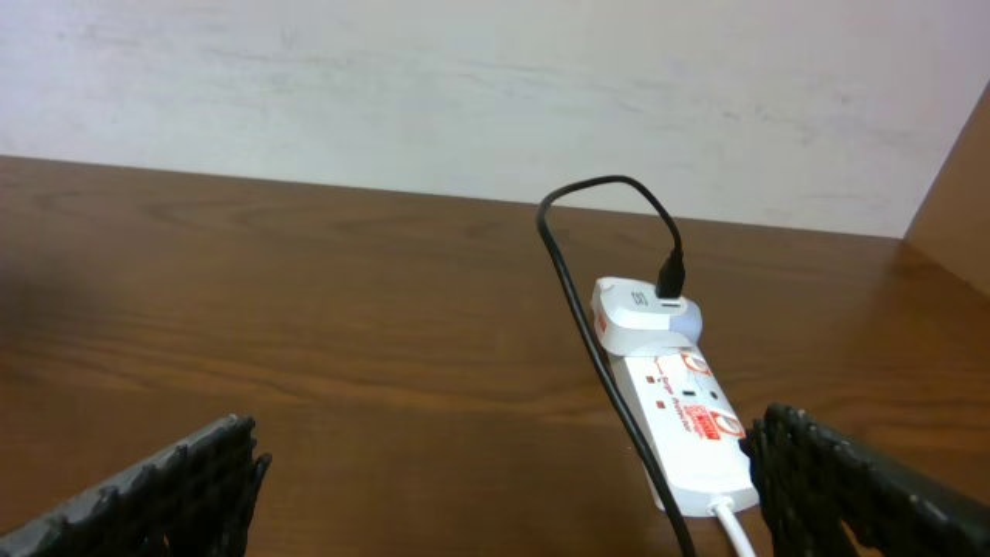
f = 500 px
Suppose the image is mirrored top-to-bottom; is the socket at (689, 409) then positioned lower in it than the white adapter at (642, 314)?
no
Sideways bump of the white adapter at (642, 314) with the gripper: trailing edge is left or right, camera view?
left
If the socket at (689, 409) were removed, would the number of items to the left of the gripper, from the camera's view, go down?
no
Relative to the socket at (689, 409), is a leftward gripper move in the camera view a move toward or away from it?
away from
